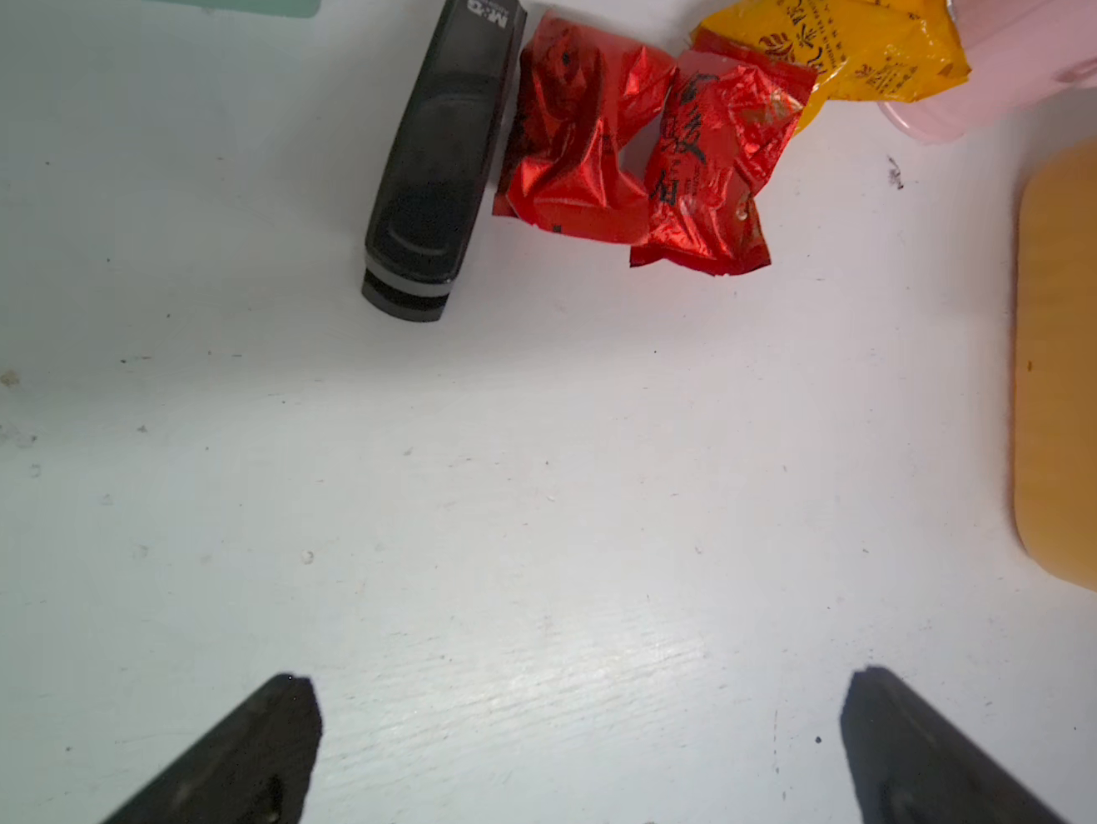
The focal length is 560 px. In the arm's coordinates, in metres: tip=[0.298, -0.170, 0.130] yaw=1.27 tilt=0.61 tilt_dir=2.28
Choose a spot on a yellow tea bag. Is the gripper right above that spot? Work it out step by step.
Yellow tea bag: at (858, 34)
Where the gripper would land: (474, 535)
Offset right in the image ≈ 0.141 m
Offset up in the image ≈ 0.180 m
Image right, in the arm's axes = (cos(yaw), sin(yaw)) = (cos(1.27), sin(1.27)) = (0.296, 0.955)
Image up, in the arm's axes = (-sin(yaw), cos(yaw)) = (-0.955, 0.296)
Move = offset right × image right + offset up × image up = 0.141 × (0.296, 0.955) + 0.180 × (-0.955, 0.296) = (-0.130, 0.188) m
Goal = tip + move = (0.298, -0.170) + (-0.130, 0.188) = (0.168, 0.018) m
Distance to move = √((-0.130)² + 0.188²) = 0.229 m
Lined up (within 0.02 m)? 0.229 ≥ 0.02, so no
